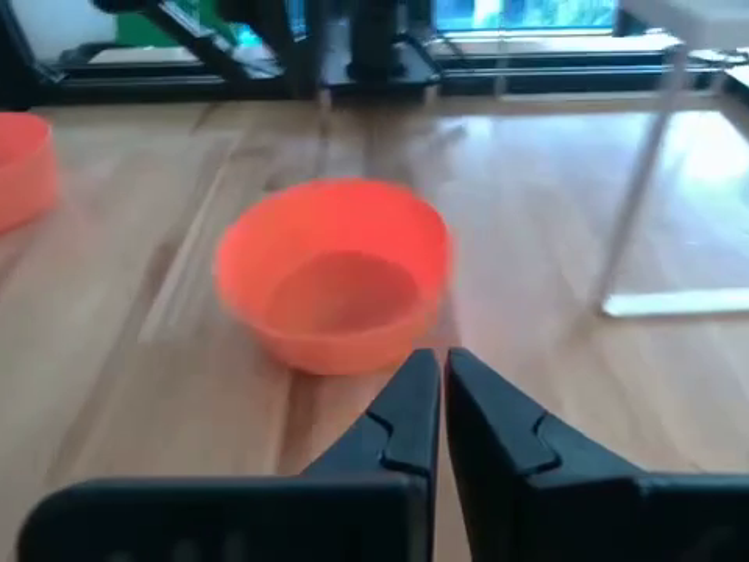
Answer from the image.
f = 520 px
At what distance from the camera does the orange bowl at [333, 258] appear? About 31.3 cm.
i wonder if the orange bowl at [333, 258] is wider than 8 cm yes
